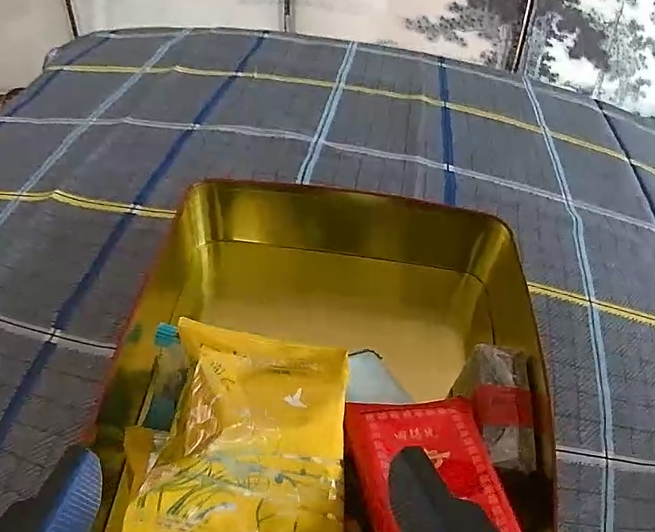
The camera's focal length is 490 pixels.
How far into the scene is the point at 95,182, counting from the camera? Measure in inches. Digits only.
13
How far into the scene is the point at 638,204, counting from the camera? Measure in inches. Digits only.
15
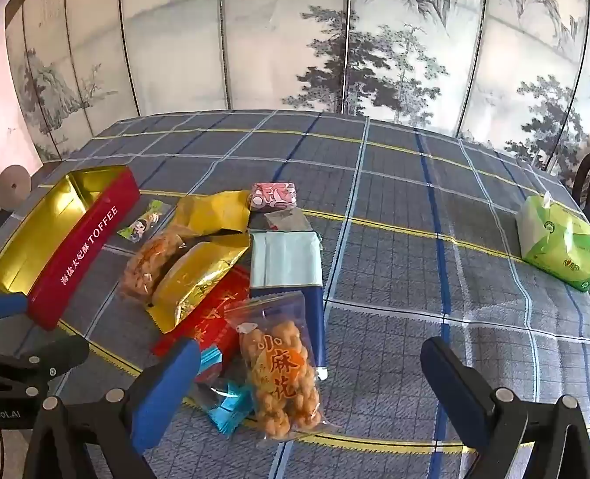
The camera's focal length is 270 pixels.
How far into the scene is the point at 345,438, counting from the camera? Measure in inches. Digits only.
5
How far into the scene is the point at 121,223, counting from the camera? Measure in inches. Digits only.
12
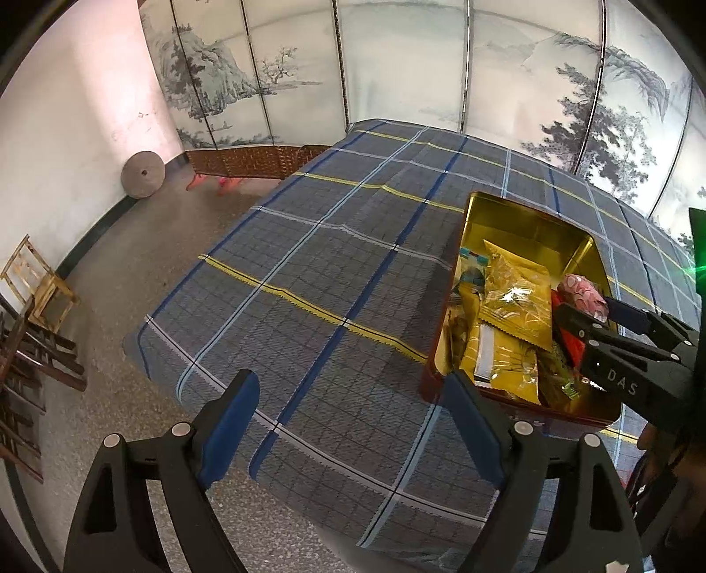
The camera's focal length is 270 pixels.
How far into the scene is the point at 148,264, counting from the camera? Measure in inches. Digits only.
52
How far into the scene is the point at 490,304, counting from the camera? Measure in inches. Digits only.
7
